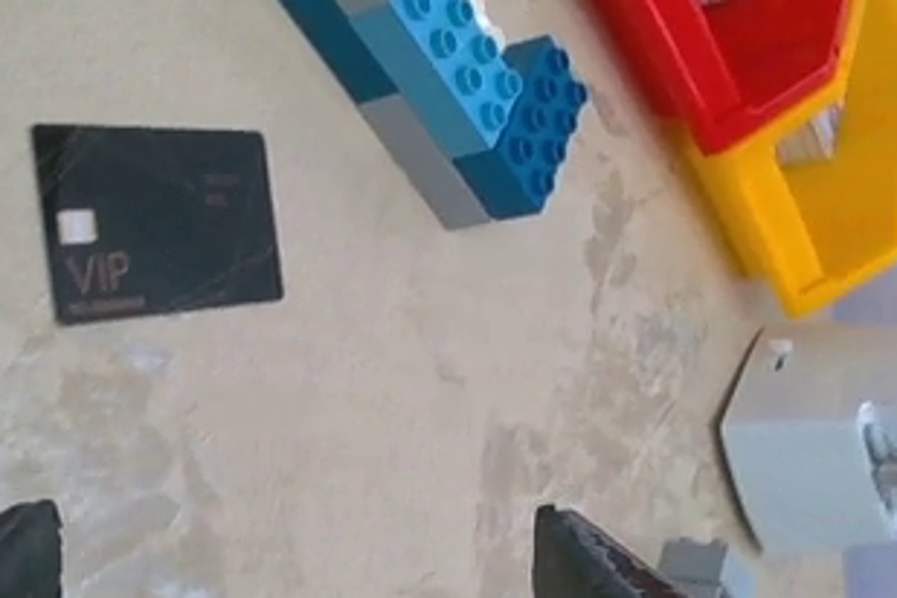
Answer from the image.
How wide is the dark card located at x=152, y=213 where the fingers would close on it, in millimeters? About 53 millimeters across.
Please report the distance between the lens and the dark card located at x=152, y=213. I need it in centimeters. Around 32.2 centimeters.
